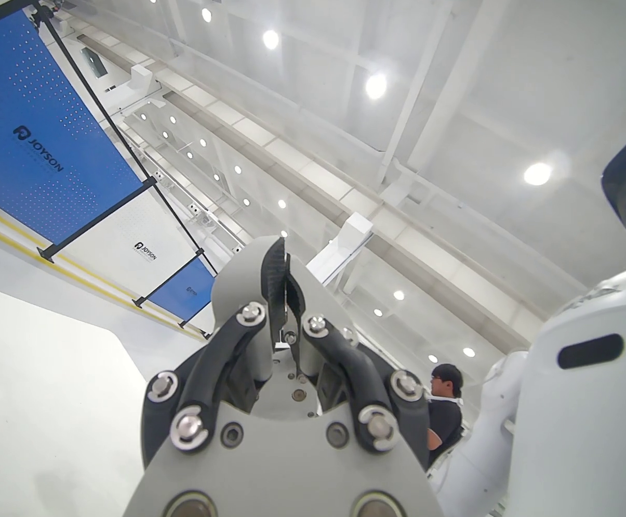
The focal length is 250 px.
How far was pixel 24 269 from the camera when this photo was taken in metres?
1.431

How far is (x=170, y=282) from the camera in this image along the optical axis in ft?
11.083

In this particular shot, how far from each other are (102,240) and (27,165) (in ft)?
3.033

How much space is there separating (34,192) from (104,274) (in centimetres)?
115.9

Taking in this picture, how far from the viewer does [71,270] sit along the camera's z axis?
6.802ft

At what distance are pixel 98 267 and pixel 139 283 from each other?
2.070 ft

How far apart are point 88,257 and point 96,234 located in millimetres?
282

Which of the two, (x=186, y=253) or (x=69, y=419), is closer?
(x=69, y=419)

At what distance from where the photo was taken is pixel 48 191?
1600 millimetres

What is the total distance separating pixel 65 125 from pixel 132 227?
1.099m

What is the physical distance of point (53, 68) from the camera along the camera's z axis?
123.2 cm

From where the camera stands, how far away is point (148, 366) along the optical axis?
6.954 feet

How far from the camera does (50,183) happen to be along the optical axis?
5.206 ft

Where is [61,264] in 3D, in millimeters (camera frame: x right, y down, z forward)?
(-2263, 52, 1963)

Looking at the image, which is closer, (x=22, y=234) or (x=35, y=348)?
(x=35, y=348)

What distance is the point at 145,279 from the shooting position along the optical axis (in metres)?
2.969

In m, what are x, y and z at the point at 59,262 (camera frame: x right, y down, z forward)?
(-2.268, 0.038, 1.953)

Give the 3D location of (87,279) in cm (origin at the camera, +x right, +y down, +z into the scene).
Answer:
(-226.8, 20.6, 225.3)

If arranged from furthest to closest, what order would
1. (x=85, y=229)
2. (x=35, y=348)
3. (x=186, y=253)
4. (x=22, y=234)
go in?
(x=186, y=253)
(x=85, y=229)
(x=22, y=234)
(x=35, y=348)

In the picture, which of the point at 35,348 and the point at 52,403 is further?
the point at 35,348

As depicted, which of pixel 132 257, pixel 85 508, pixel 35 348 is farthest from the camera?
pixel 132 257

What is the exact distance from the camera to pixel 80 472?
265 mm

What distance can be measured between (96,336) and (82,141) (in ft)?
6.169
